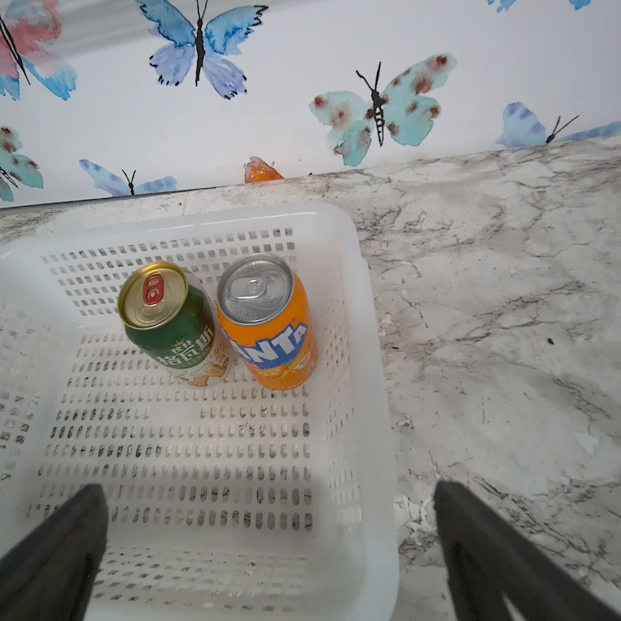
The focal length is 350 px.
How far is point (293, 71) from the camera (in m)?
0.374
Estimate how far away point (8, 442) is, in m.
0.300
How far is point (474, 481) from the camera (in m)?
0.256
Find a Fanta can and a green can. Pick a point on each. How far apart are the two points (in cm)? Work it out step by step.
Fanta can: pixel (265, 315), depth ≈ 21.9 cm
Green can: pixel (164, 309), depth ≈ 23.8 cm
Offset in the image plane ≈ 6.9 cm
Depth offset = 23.8 - 21.9 = 1.9 cm
Distance = √(offset in the image plane² + depth offset²) = √(6.9² + 1.9²) = 7.2 cm
